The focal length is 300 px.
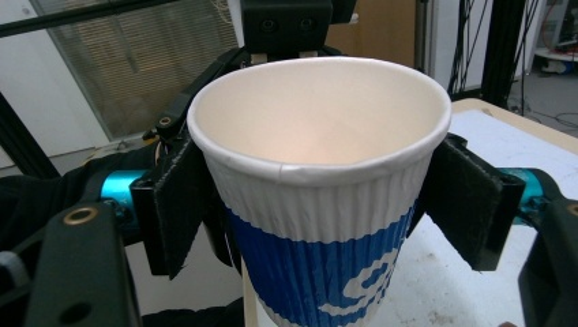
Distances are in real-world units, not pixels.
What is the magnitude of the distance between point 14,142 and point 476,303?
163.0 cm

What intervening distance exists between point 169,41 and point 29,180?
2.302 metres

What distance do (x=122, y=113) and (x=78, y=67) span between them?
1.484 feet

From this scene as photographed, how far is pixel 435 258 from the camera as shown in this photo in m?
0.341

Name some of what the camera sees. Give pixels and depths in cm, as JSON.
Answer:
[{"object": "cup", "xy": [319, 184], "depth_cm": 6.0}]

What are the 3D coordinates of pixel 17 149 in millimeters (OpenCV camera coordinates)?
(-1139, -58, 1233)

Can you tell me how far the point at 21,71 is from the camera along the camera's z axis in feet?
7.342

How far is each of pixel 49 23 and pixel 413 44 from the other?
1.935m

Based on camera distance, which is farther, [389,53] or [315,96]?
[389,53]

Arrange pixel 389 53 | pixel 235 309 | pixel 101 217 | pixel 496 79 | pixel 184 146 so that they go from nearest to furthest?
pixel 101 217 → pixel 184 146 → pixel 235 309 → pixel 496 79 → pixel 389 53

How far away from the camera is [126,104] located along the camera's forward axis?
2492mm

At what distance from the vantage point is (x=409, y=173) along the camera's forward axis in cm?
6.8

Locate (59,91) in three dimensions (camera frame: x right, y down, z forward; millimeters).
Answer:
(-1850, -574, 2368)

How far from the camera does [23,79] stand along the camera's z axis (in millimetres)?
2261

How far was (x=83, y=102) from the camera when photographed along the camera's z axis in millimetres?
2442

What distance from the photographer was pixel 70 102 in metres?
2.425

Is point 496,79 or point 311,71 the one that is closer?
point 311,71

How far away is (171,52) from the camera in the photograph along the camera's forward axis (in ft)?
7.706
